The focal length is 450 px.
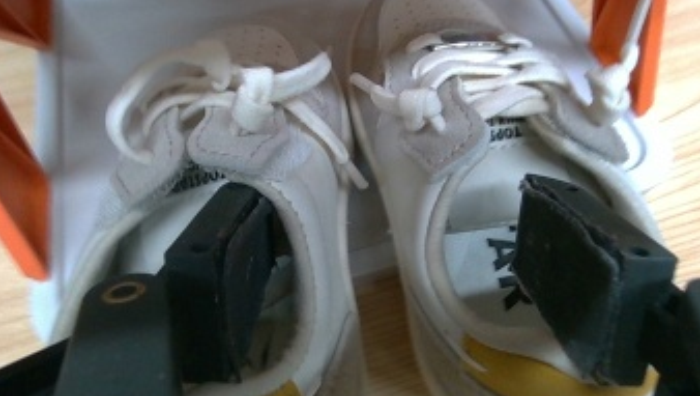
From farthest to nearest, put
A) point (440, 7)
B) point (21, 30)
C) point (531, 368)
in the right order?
point (21, 30)
point (440, 7)
point (531, 368)

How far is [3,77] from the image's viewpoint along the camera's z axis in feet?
0.68

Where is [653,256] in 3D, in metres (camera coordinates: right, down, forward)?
(0.045, 0.009, 0.067)

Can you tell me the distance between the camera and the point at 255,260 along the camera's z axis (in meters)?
0.09

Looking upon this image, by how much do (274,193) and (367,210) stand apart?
75 millimetres

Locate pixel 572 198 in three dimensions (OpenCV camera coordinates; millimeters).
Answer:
(43, 0, 86)

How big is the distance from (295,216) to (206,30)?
0.490ft

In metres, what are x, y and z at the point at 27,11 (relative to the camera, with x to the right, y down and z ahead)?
(-0.138, -0.080, 0.189)

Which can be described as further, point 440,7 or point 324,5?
point 324,5

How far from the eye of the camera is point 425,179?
0.317ft

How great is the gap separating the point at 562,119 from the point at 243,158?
0.07 meters

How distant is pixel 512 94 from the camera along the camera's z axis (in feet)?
0.33

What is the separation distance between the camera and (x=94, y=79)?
19.4cm

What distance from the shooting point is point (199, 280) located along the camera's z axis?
0.227ft

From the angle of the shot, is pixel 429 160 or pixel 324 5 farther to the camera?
pixel 324 5

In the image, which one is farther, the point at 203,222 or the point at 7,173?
the point at 7,173

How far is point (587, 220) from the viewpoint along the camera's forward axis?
0.08 m

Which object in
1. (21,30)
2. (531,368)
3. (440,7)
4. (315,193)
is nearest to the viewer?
(531,368)

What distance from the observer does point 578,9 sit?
22.1 centimetres

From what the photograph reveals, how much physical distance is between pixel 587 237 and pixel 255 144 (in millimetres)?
68

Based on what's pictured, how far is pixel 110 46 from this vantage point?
20.2 centimetres

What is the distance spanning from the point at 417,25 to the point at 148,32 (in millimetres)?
136

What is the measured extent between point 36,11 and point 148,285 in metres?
0.19
